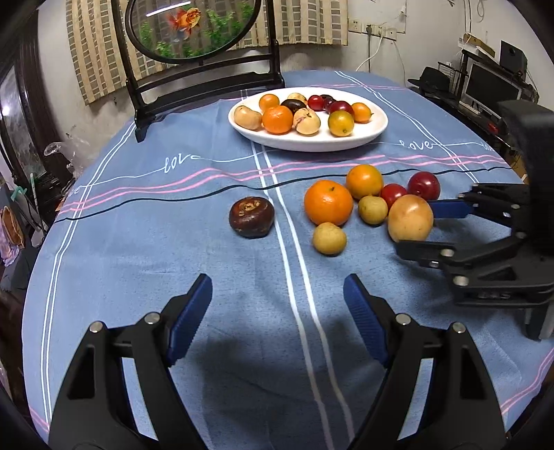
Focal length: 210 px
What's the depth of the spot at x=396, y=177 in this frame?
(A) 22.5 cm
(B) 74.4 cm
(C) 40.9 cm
A
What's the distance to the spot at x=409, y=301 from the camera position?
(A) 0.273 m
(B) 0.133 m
B
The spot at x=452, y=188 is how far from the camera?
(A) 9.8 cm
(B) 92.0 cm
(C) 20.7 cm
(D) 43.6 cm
C
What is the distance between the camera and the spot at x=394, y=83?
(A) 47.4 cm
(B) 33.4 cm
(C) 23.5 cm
A
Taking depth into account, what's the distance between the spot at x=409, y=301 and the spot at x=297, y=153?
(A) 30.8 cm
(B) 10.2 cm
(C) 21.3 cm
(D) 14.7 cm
C
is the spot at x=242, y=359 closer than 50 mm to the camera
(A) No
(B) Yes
A
